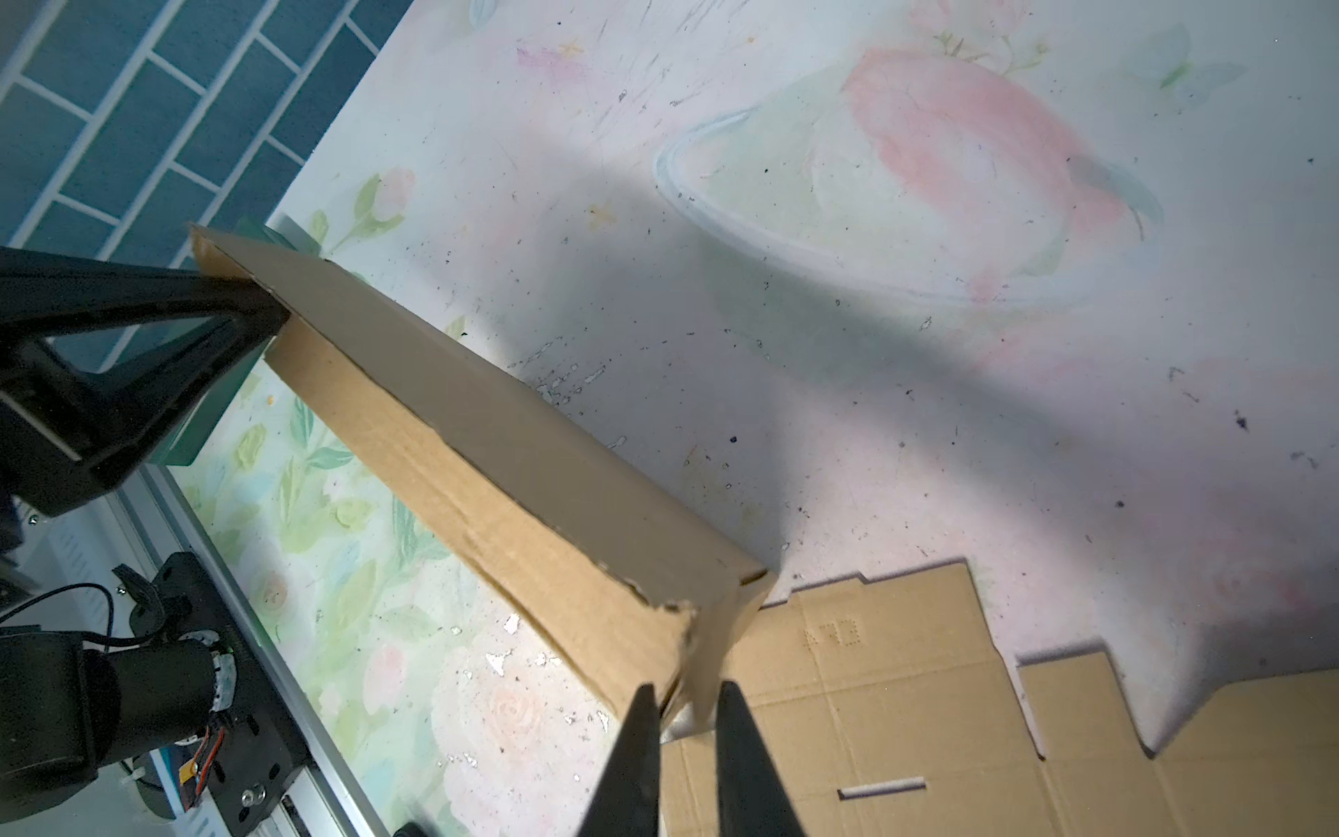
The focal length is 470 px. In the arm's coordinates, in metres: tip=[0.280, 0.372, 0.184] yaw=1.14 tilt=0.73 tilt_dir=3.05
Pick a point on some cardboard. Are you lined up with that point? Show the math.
Cardboard: pixel (872, 675)
Going straight down, the gripper lands at: (768, 606)
Error right in the image ≈ 0.049 m
Error up in the image ≈ -0.030 m
Image right, in the arm's axes = (cos(yaw), sin(yaw)) = (cos(1.14), sin(1.14)) = (0.418, 0.909)
Image up, in the arm's axes = (-sin(yaw), cos(yaw)) = (-0.909, 0.418)
Move = error right × image right + error up × image up = 0.049 × (0.418, 0.909) + (-0.030) × (-0.909, 0.418) = (0.048, 0.032) m
Goal = tip + move = (0.280, 0.372) + (0.048, 0.032) = (0.328, 0.404) m
Distance to move = √(0.048² + 0.032²) = 0.058 m
Lined up (within 0.02 m)? 0.058 ≥ 0.02, so no
